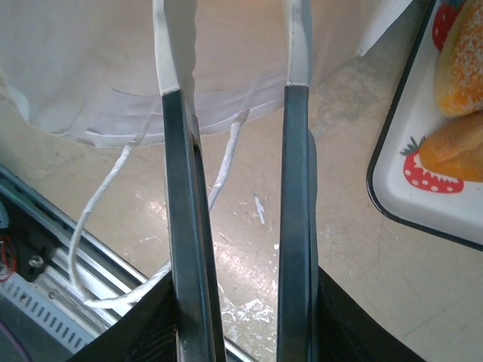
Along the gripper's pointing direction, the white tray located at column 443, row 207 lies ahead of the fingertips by 7 in.
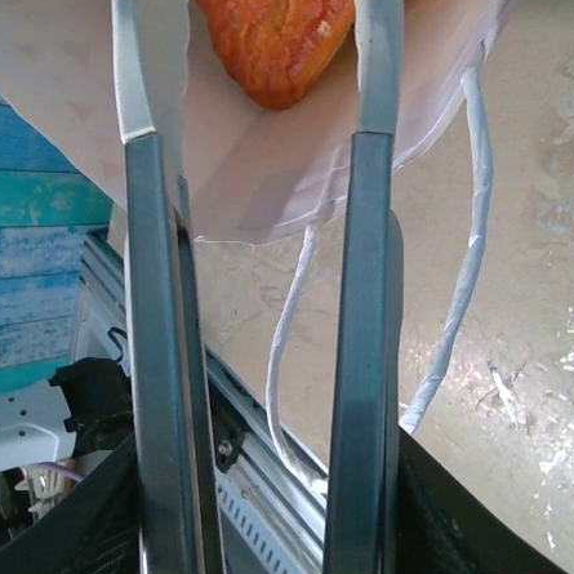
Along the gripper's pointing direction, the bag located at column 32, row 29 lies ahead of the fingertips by 6 in.
